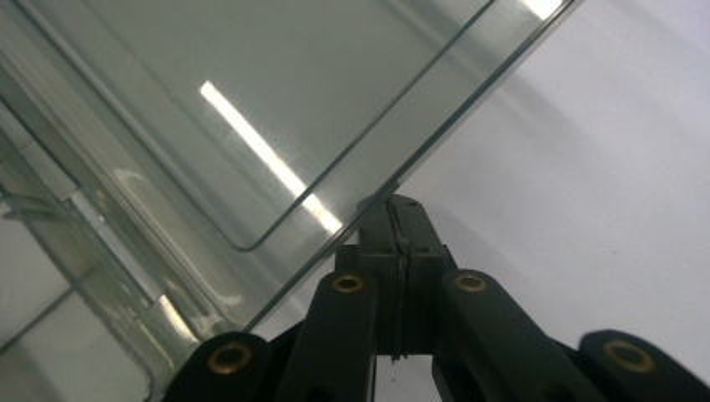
> Estimate depth: the spot at (181, 164).
Options: 30.6 centimeters | 19.1 centimeters | 7.4 centimeters | 11.9 centimeters
11.9 centimeters
> How far back from the lens is the spot at (174, 32)?
Options: 3.8 centimeters | 8.6 centimeters | 12.9 centimeters | 5.7 centimeters
12.9 centimeters
> Distance of the spot at (365, 139) from the lens?
Options: 5.6 centimeters | 2.7 centimeters | 1.3 centimeters | 11.7 centimeters
11.7 centimeters
